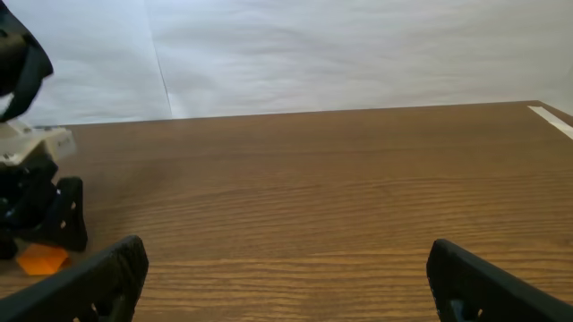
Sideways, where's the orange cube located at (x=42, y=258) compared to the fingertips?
Left by 25.3 cm
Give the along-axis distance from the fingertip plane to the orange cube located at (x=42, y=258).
13.9 cm
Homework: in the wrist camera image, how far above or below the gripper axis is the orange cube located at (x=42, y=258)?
Down by 15.4 cm
